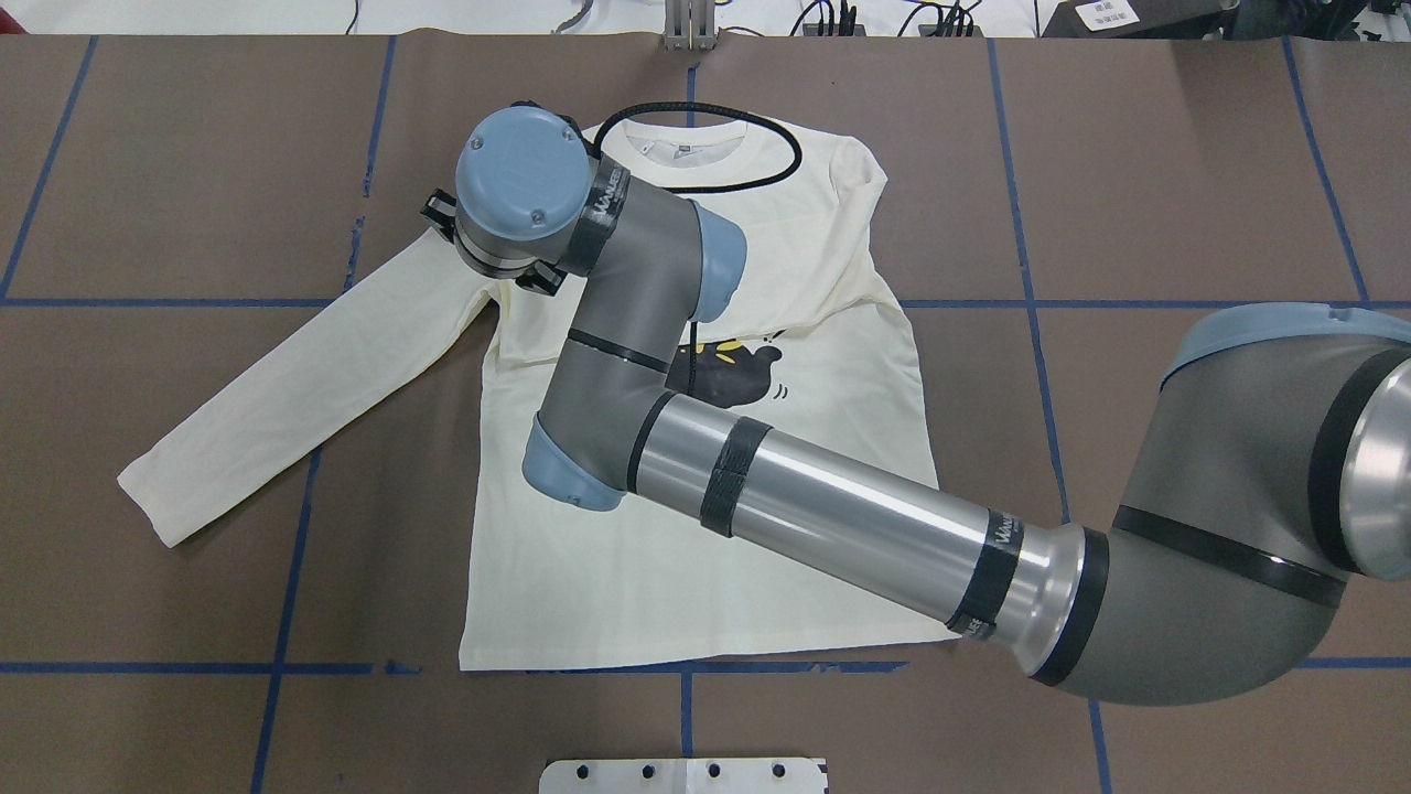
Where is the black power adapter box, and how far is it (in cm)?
(1124, 19), 111.6 cm
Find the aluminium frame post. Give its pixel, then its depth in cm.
(689, 24), 98.9 cm
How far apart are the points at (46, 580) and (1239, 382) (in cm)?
103.2
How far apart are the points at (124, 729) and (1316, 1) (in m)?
1.79
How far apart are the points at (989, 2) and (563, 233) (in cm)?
103.0
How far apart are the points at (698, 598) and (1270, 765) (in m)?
0.57
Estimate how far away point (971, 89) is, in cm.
102.1
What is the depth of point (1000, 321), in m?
0.90
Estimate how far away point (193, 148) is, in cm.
97.1
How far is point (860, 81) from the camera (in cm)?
102.5
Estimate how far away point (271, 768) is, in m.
0.72
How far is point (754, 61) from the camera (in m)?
1.03
